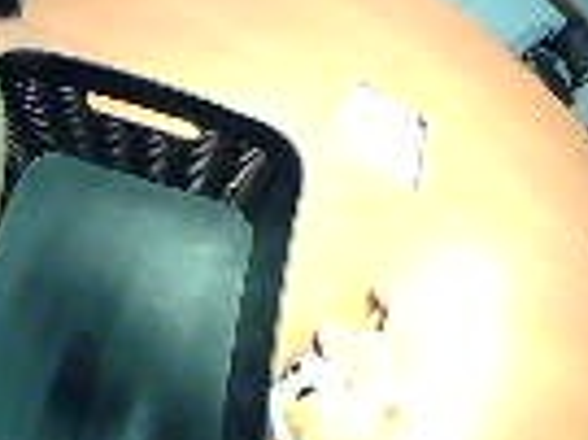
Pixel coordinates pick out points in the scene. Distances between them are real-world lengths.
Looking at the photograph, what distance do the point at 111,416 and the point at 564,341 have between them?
2.390ft

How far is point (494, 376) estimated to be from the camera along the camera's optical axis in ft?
1.29

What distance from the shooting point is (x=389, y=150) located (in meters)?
0.49

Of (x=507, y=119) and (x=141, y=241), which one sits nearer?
(x=141, y=241)

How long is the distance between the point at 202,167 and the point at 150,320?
0.15 meters

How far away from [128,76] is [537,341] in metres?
0.68

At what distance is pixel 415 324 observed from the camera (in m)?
0.39

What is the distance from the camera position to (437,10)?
791 millimetres

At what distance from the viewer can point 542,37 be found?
1.87 meters

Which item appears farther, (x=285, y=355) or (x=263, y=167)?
(x=285, y=355)

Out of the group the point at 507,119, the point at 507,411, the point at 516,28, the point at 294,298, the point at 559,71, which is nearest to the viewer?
the point at 294,298

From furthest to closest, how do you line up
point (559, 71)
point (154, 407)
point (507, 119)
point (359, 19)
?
point (559, 71)
point (507, 119)
point (359, 19)
point (154, 407)

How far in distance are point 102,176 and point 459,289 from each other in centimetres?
48.5

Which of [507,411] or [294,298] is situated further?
[507,411]

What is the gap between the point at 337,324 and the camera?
358 millimetres

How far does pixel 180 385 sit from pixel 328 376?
140 mm

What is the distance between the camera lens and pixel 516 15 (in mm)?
1943

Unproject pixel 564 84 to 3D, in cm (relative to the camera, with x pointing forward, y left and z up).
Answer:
(184.3, -204.0, 107.7)

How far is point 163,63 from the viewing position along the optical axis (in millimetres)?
409

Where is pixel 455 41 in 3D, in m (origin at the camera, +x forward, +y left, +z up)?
(0.748, -0.424, 0.498)

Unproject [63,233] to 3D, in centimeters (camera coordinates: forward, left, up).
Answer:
(29.8, 23.5, -1.3)

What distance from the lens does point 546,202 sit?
0.62 metres

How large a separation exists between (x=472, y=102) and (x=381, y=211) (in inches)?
17.25
